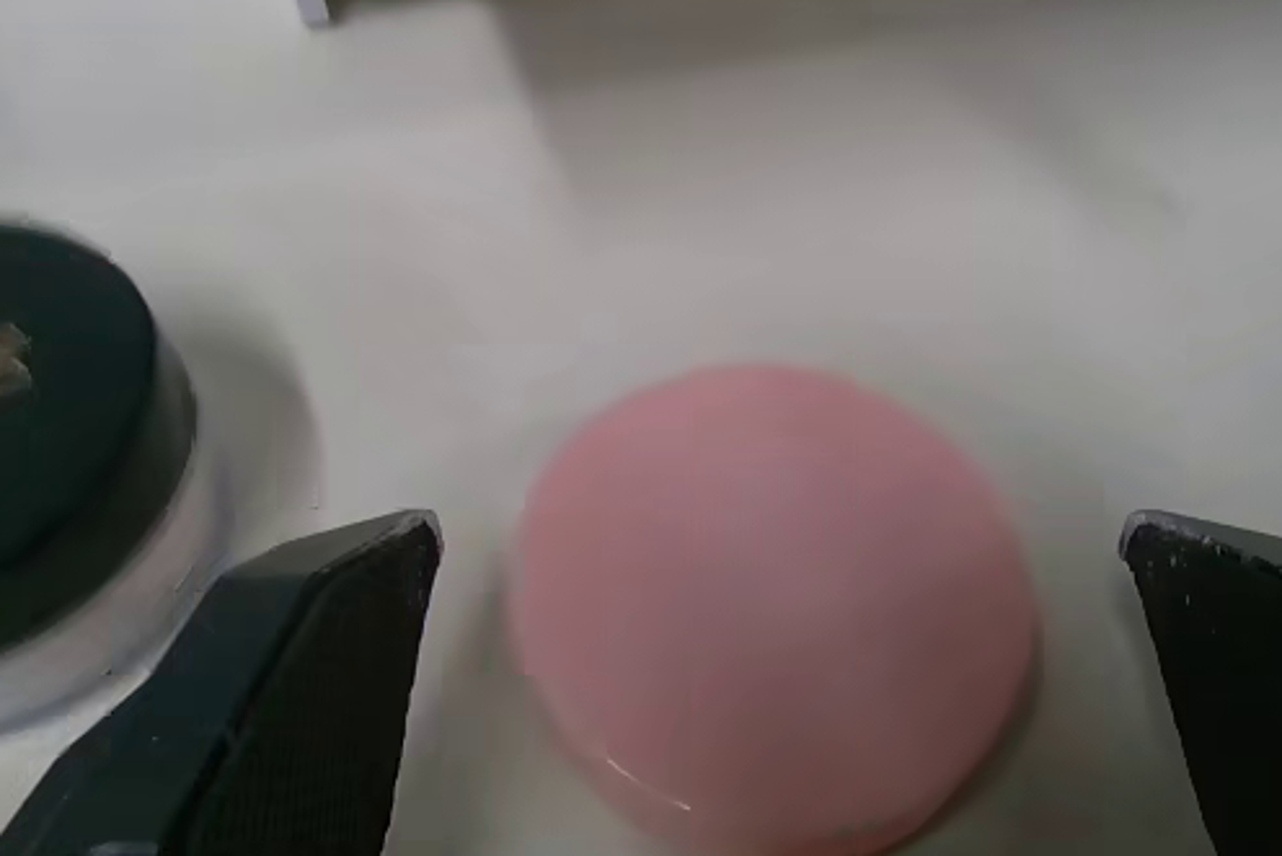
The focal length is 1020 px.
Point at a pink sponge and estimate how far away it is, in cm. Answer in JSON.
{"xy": [774, 603], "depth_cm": 10.2}
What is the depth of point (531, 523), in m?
0.11
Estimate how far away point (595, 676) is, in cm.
9.8
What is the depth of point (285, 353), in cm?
13.9
